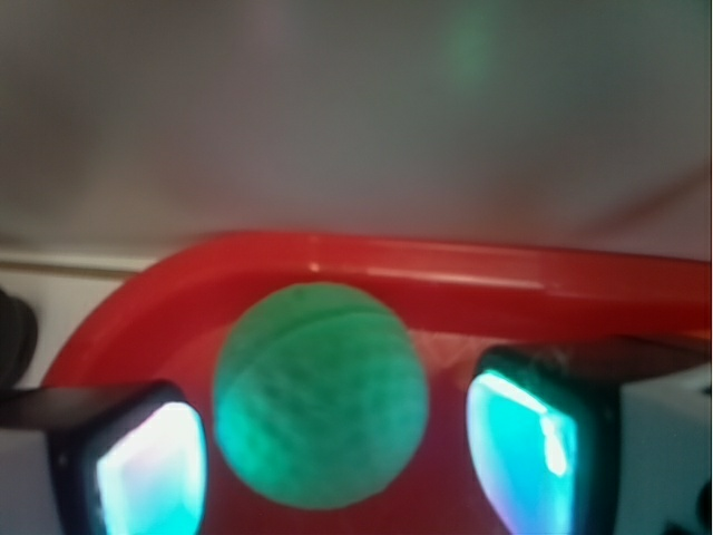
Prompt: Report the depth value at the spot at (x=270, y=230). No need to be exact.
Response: ~0.10 metres

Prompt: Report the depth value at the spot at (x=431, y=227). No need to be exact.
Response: ~0.09 metres

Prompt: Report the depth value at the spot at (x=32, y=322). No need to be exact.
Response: ~0.12 metres

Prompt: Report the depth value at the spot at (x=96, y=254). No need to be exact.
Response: ~0.12 metres

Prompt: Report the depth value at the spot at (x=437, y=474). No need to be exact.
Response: ~0.08 metres

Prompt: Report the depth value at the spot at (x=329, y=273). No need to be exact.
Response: ~0.09 metres

